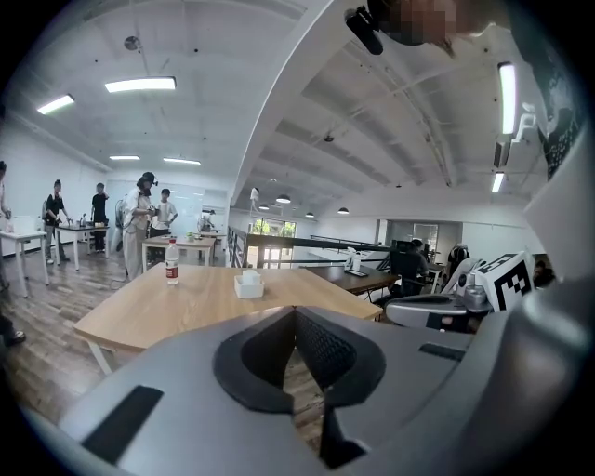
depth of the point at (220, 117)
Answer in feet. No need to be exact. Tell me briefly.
8 ft or so.
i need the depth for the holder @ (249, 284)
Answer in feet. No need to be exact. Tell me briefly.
2 ft or so.
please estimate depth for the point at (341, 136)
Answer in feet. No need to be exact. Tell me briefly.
Close to 9 ft.
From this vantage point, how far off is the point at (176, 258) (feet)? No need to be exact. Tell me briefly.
2 ft, roughly.
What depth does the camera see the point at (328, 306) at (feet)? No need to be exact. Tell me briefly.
Somewhere near 2 ft.
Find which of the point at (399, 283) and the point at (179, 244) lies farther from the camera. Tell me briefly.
The point at (399, 283), I'd say.
